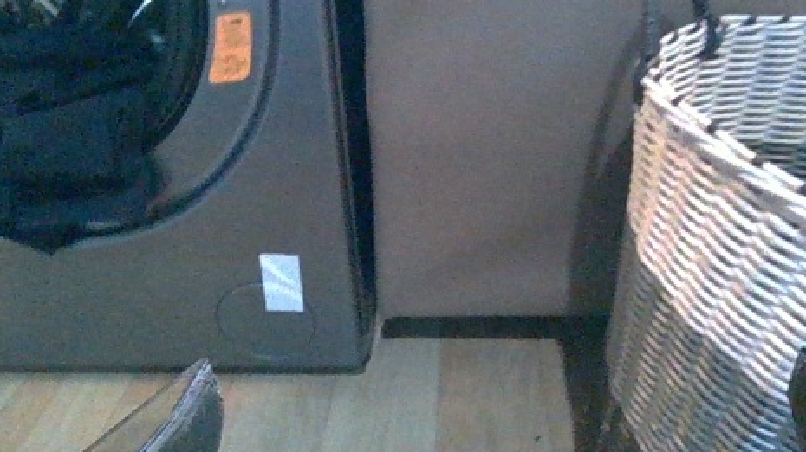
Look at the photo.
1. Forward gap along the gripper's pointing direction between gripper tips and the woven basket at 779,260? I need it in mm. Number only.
223
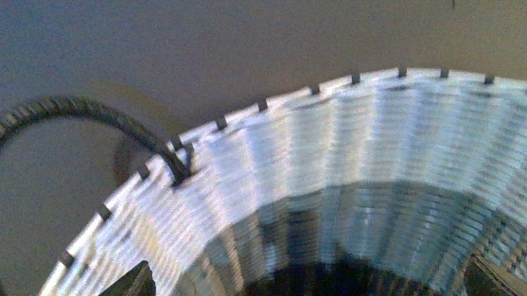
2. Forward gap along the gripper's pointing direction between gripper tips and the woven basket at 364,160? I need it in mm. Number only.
235
